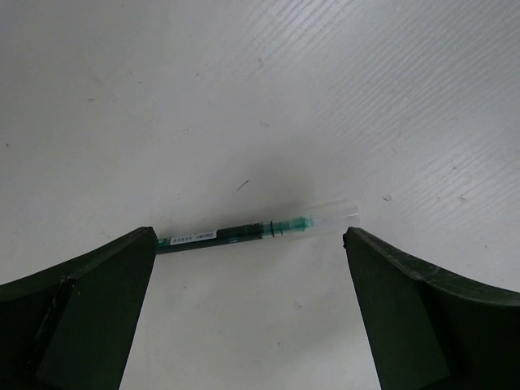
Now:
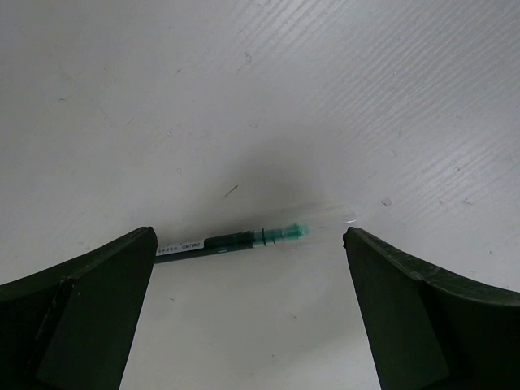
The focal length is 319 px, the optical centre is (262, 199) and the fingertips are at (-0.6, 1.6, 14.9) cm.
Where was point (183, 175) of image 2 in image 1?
[198, 170]
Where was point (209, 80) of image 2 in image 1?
[224, 83]
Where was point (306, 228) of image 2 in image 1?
[312, 221]
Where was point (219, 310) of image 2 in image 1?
[229, 298]
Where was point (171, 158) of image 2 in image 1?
[188, 154]
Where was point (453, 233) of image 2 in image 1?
[450, 228]
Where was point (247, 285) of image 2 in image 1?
[256, 274]
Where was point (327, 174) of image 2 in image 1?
[331, 170]
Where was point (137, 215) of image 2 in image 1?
[156, 206]
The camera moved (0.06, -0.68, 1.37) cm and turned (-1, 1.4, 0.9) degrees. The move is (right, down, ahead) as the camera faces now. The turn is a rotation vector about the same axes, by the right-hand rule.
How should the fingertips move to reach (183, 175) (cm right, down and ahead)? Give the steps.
Same point in image 1: (198, 170)
Lens distortion: small
Corrected for the turn = (198, 170) rotated by (1, -1.4, -0.9) degrees = (189, 165)
Disparity in y = 165 - 175 = -10 px
Pixels from centre = 165 - 199 = -34 px
Depth = (focal length × move down - pixels from centre × move ahead) / disparity = (319 × (-0.68) - (-34) × 1.37) / (-10) = (-216.92 - (-46.58)) / (-10) = -170.34 / (-10) = 17.0 cm
Right of the camera = (x - centre x) × depth / focal length = (183 - 262) × 17.0 / 319 = -4.2 cm
Down from the camera = (y - centre y) × depth / focal length = (175 - 199) × 17.0 / 319 = -1.3 cm
From the fingertips = (right, down, depth) - fingertips = (-4.2, -1.3, 17.0) - (-0.6, 1.6, 14.9) = (-3.6, -2.9, 2.1) cm
Between the fingers? no
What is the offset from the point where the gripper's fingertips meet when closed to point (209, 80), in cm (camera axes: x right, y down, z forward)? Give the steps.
Same point in image 1: (224, 83)
Lens distortion: small
Corrected for the turn = (224, 83) rotated by (1, -1.4, -0.9) degrees = (214, 77)
Disparity in x = 214 - 209 = 5 px, too small to triangulate
Estimated depth ≈ 15.4 cm
Right of the camera = (x - centre x) × depth / focal length = (209 - 262) × 15.4 / 319 = -2.6 cm
Down from the camera = (y - centre y) × depth / focal length = (80 - 199) × 15.4 / 319 = -5.7 cm
From the fingertips = (right, down, depth) - fingertips = (-2.6, -5.7, 15.4) - (-0.6, 1.6, 14.9) = (-2.0, -7.3, 0.5) cm
Between the fingers? no
